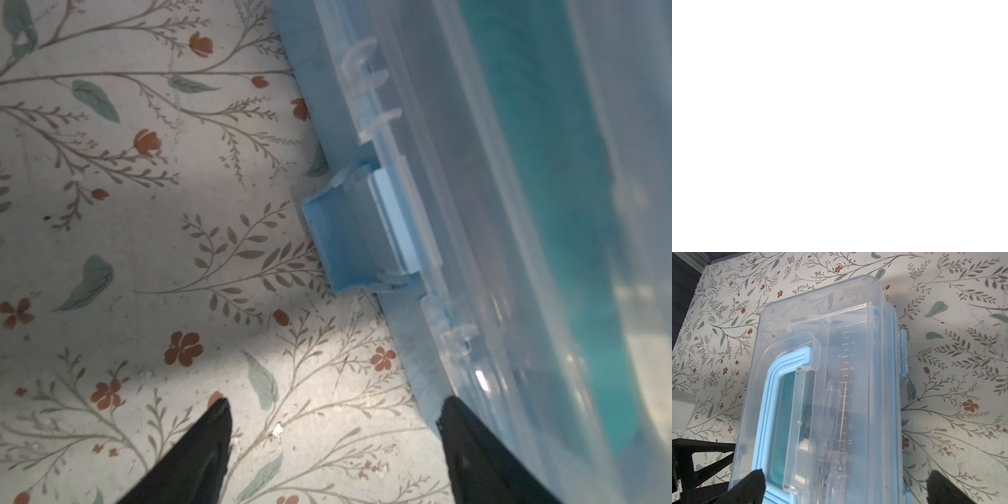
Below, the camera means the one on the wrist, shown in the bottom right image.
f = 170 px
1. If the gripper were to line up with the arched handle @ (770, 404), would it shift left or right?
Left.
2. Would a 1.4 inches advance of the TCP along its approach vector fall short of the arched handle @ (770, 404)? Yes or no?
Yes.
